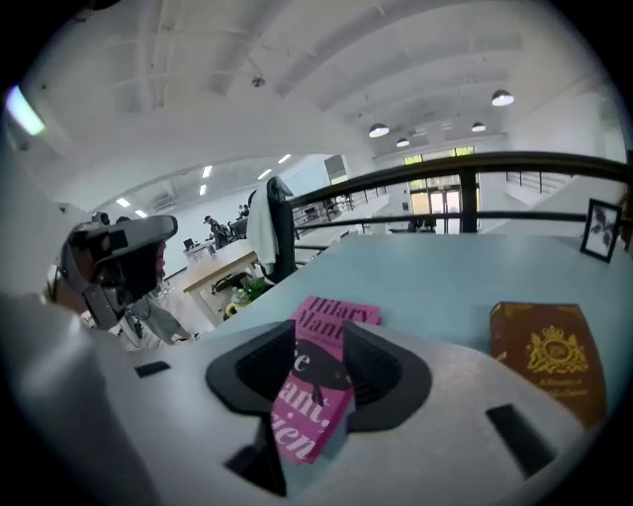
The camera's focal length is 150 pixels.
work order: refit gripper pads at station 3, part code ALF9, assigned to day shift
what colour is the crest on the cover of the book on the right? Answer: gold
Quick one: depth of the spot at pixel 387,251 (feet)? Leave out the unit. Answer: 1.6
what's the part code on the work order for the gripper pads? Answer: the part code is ALF9.
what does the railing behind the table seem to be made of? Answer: black painted metal
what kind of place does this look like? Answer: a big open indoor space
